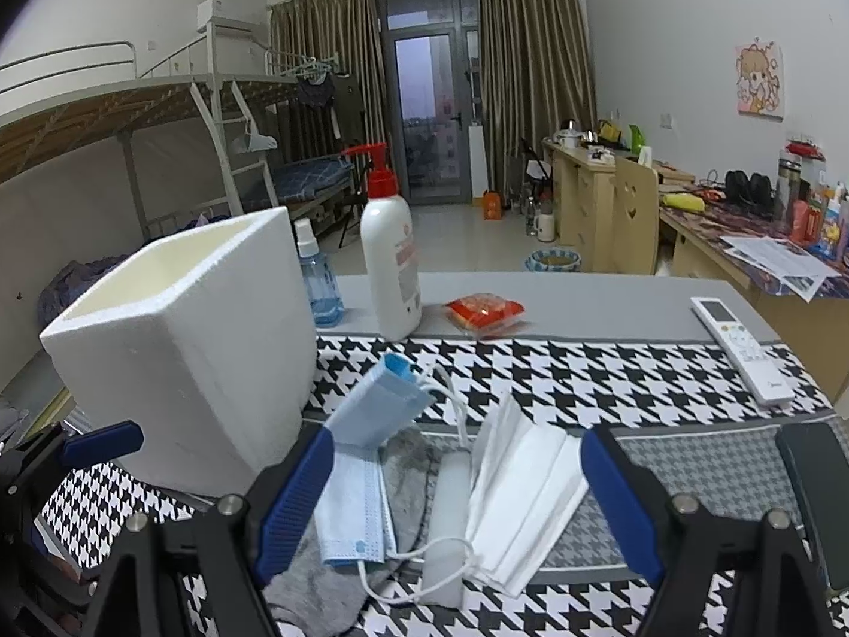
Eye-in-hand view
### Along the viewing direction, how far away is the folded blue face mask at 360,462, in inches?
9.1 in

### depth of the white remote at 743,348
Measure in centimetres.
29.2 cm

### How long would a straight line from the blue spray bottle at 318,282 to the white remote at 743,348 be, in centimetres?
47.1 cm

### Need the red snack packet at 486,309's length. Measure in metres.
0.076 m

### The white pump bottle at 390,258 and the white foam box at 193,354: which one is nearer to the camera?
The white foam box

